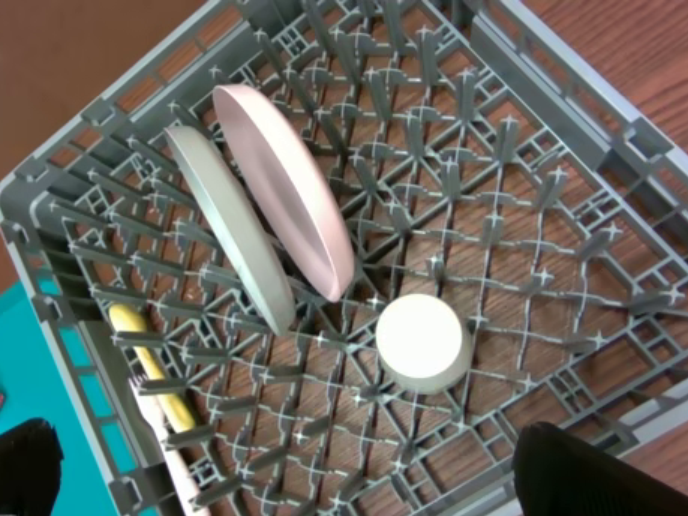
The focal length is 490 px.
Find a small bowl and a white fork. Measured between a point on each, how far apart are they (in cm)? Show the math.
Small bowl: at (421, 338), depth ≈ 32.9 cm
White fork: at (182, 477), depth ≈ 45.2 cm
Difference across the image ≈ 24.0 cm
Depth difference = 45.2 − 32.9 = 12.3 cm
Distance = √(difference across the image² + depth difference²) = √(24.0² + 12.3²) = 27.0 cm
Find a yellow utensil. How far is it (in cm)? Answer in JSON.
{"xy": [126, 317], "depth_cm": 50.1}
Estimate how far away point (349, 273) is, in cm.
33.3
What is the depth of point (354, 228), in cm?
46.2
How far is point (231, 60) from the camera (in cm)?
51.5
